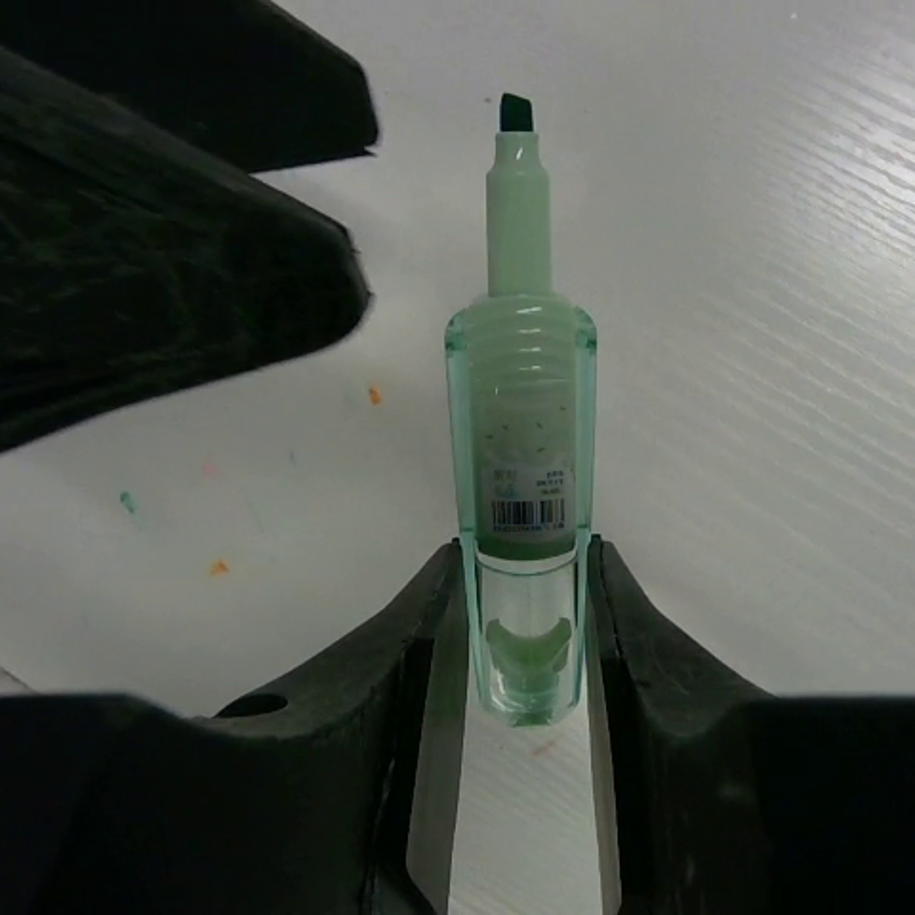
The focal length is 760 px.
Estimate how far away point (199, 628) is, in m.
0.219
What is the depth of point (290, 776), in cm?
4.7
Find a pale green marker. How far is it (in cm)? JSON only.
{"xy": [521, 344], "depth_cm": 12.5}
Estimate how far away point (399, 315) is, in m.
0.194
